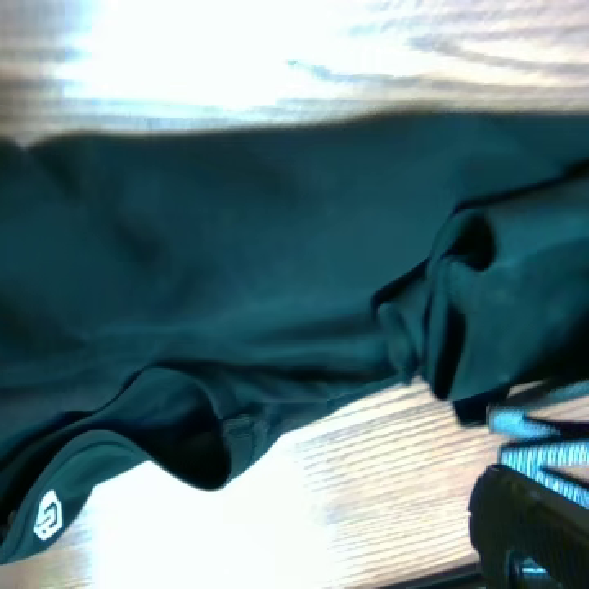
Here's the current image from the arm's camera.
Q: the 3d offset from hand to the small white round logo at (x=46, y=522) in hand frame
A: 7.8 cm left / 12.1 cm down / 9.5 cm forward.
